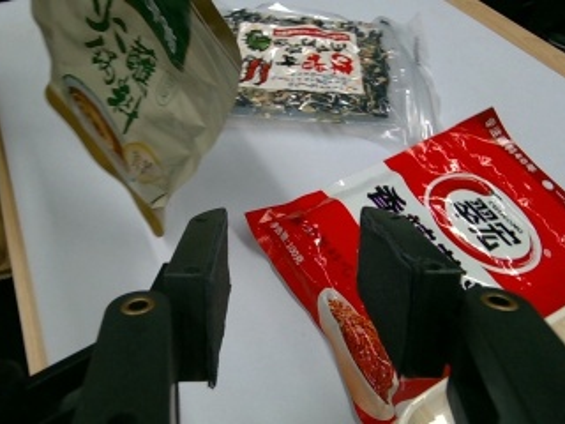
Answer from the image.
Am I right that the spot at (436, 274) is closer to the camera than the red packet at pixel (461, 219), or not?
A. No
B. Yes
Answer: B
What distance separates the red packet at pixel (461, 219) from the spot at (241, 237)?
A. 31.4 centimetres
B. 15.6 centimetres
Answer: B
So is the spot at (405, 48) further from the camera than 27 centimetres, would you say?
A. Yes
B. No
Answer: A
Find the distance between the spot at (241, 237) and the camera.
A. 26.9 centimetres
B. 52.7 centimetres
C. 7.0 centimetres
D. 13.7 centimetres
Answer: A
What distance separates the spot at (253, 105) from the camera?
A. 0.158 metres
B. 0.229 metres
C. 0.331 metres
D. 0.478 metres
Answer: C
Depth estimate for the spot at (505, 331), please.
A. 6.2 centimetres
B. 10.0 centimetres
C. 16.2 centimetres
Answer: A
